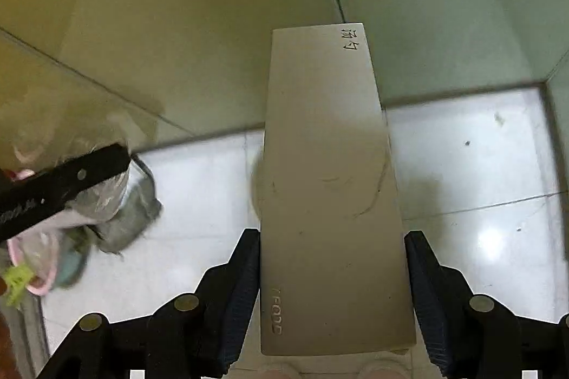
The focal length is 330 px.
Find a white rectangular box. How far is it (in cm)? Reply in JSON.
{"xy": [334, 274], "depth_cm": 9.7}
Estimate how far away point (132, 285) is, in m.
0.639
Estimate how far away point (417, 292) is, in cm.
9.3
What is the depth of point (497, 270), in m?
0.509
